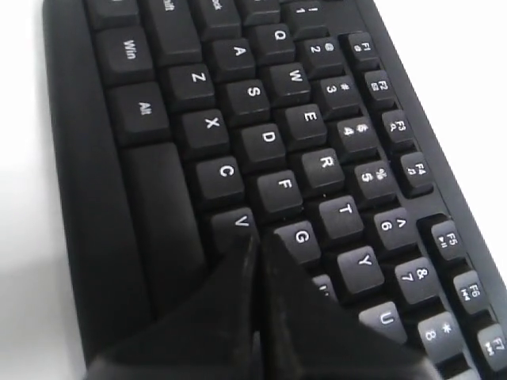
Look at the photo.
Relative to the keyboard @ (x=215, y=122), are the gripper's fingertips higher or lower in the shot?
lower
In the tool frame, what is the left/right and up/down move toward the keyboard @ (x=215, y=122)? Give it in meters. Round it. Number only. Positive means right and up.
-0.01, 0.04
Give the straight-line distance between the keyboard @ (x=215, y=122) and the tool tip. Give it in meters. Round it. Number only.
0.06
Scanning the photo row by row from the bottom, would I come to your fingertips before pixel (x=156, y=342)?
no
